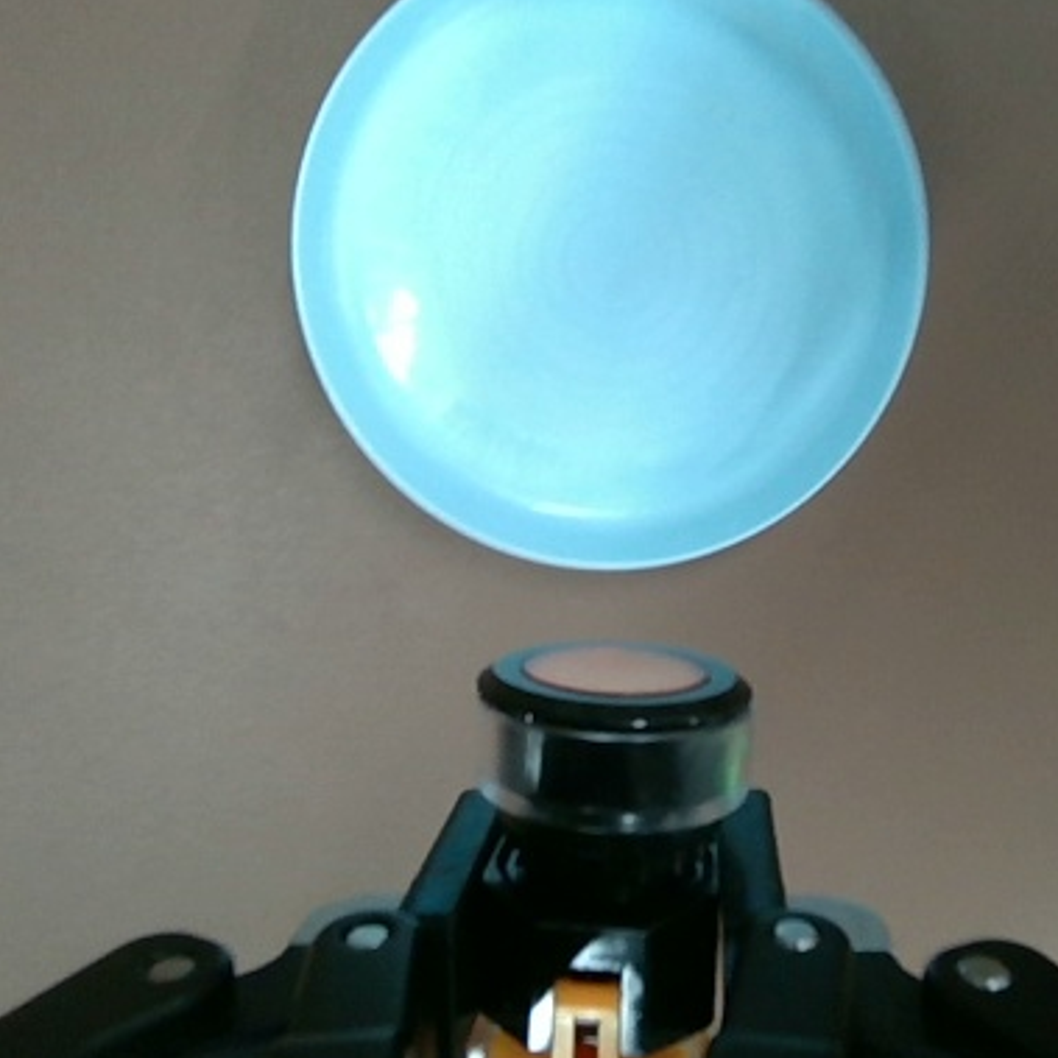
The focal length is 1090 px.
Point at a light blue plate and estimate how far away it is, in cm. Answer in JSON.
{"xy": [615, 216], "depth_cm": 32.4}
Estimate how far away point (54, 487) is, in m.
0.324
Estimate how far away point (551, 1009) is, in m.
0.126
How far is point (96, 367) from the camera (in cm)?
31.8
